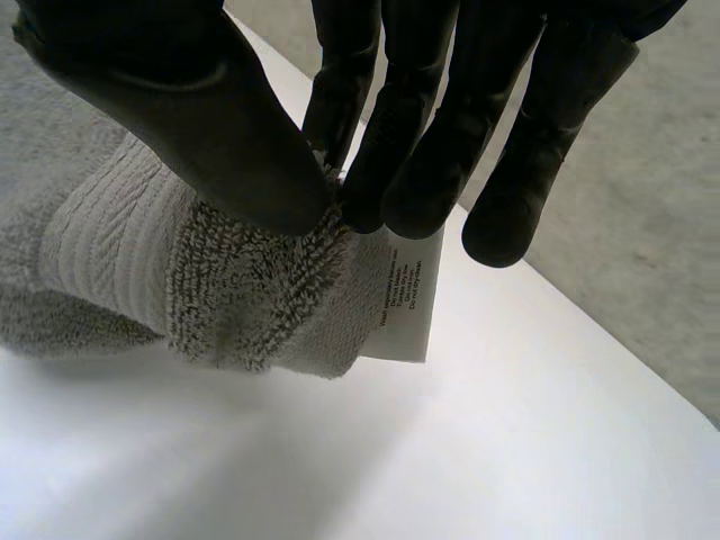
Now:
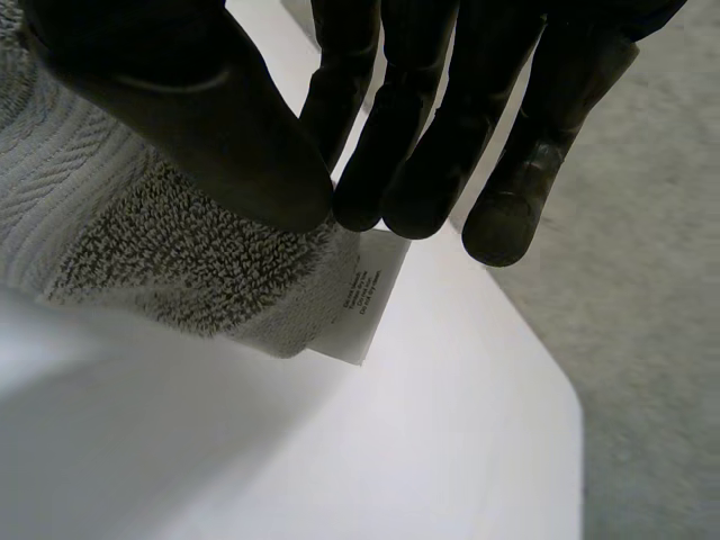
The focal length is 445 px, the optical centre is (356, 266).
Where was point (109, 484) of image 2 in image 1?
out of view
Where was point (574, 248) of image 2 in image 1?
[677, 281]
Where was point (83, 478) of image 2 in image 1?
out of view
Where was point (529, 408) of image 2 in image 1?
[670, 453]
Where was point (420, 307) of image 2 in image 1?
[539, 366]
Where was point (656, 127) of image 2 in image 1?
out of view
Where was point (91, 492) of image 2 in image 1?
out of view
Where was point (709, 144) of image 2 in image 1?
out of view
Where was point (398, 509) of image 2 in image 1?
out of view
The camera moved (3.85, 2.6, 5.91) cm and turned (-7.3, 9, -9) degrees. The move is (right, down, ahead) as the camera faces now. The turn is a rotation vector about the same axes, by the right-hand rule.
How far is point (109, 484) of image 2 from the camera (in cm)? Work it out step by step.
In image 1: out of view, so can't triangulate
Depth ≈ 16.4 cm
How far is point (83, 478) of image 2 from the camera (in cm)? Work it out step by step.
In image 1: out of view, so can't triangulate
Depth ≈ 16.0 cm
